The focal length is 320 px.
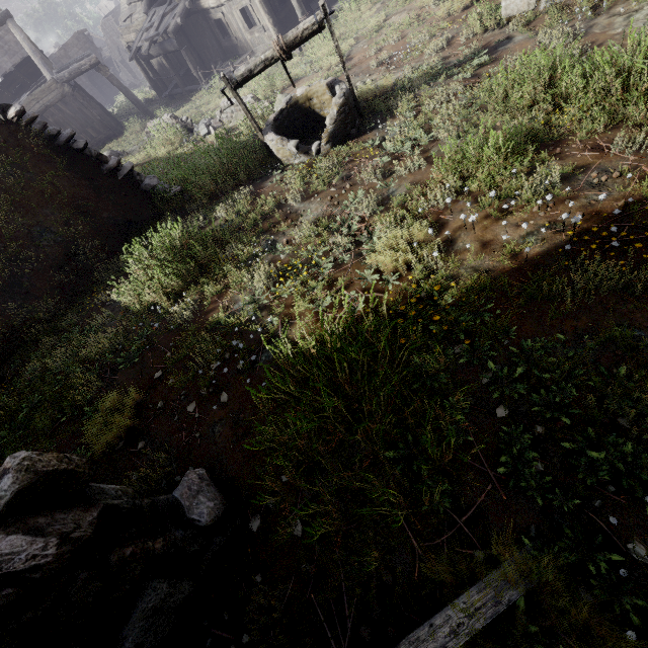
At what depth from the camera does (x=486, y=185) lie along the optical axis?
12.6 ft

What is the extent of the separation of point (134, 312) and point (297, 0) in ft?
57.6

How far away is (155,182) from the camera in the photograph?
6977 mm

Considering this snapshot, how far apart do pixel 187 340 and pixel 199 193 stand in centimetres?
411

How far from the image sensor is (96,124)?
18750 mm

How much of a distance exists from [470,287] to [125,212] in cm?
694

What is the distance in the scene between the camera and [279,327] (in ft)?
12.2

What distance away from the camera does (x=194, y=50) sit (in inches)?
794

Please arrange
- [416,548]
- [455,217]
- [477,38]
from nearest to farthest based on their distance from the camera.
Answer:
[416,548]
[455,217]
[477,38]

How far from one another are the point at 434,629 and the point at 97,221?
7.80 metres

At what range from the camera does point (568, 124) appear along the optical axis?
400 cm

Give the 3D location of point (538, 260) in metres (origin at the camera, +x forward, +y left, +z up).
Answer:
(2.84, -1.88, 0.56)

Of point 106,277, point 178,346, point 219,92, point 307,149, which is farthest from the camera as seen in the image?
point 219,92

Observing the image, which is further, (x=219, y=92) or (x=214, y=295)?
(x=219, y=92)

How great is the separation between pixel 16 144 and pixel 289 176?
4815 millimetres

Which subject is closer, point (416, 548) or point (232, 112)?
point (416, 548)

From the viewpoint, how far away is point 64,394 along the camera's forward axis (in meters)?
4.21

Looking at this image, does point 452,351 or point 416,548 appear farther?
point 452,351

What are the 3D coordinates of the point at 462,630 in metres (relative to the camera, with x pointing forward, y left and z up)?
(1.54, -0.66, -1.46)

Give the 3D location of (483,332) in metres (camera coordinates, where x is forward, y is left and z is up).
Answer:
(2.62, -1.29, -0.07)

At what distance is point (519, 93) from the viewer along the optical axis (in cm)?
459

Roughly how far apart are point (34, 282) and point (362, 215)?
584 cm

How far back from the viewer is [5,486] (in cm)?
152
